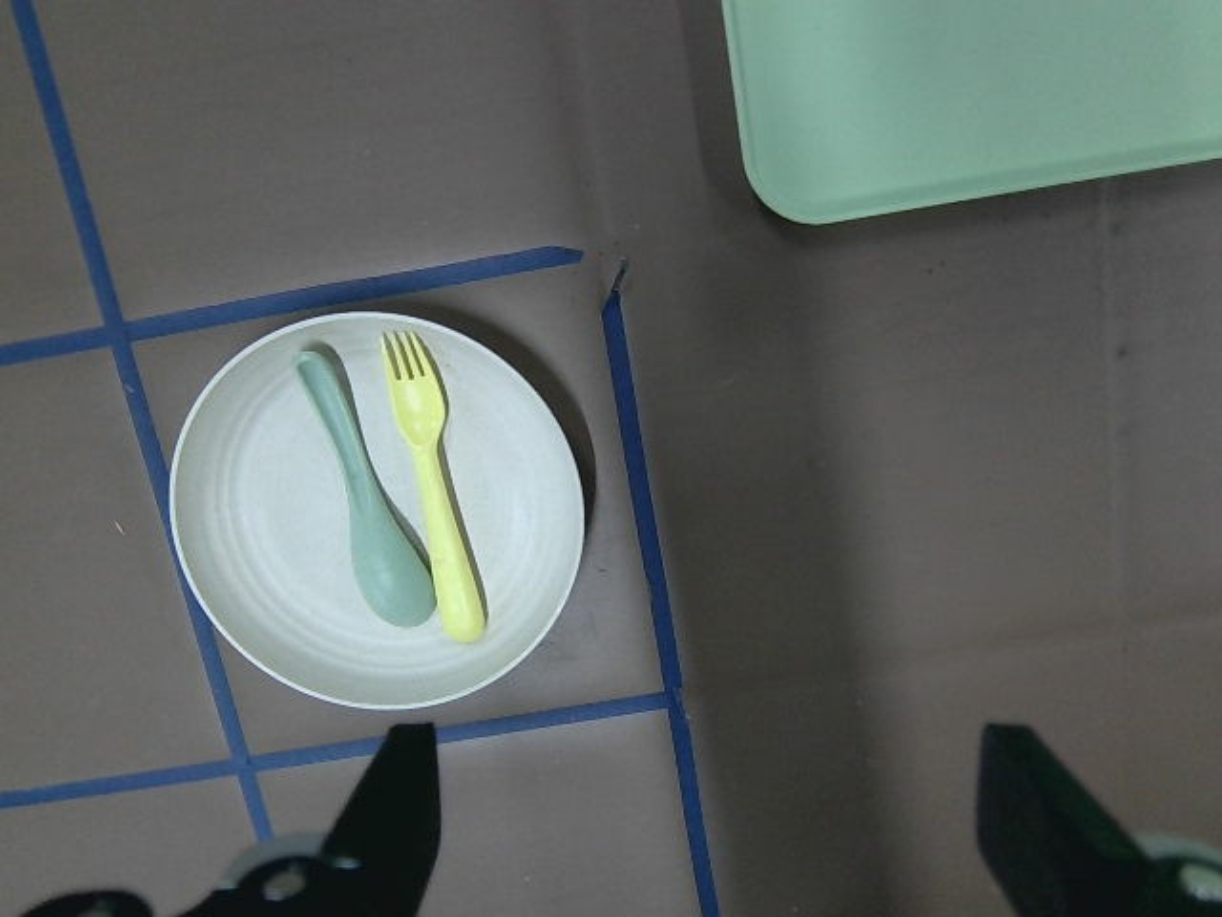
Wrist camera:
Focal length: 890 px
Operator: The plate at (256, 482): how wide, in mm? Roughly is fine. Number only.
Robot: 202
